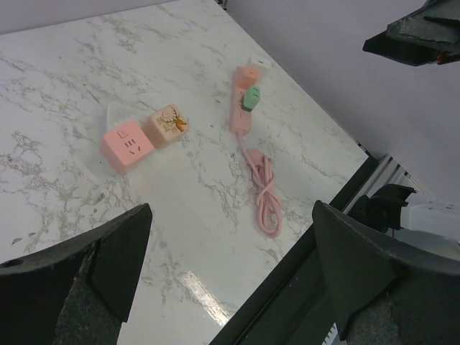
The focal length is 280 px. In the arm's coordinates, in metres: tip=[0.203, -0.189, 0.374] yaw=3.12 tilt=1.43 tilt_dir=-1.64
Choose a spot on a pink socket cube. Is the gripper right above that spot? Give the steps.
Pink socket cube: pixel (125, 145)
Spot straight below the gripper: (158, 298)
Gap right in the image: about -0.088 m
Gap up in the image: about 0.206 m
Image right, in the arm's axes = (cos(yaw), sin(yaw)) = (cos(3.12), sin(3.12)) = (-1.000, 0.022)
Image up, in the arm's axes = (-sin(yaw), cos(yaw)) = (-0.022, -1.000)
Move = gap right * image right + gap up * image up = -0.088 * (-1.000, 0.022) + 0.206 * (-0.022, -1.000) = (0.083, -0.208) m
Goal = tip + move = (0.203, -0.189) + (0.083, -0.208) = (0.286, -0.397) m
Distance to move = sqrt(0.083^2 + (-0.208)^2) = 0.224 m
Lined up (within 0.02 m)? 0.224 >= 0.02, so no
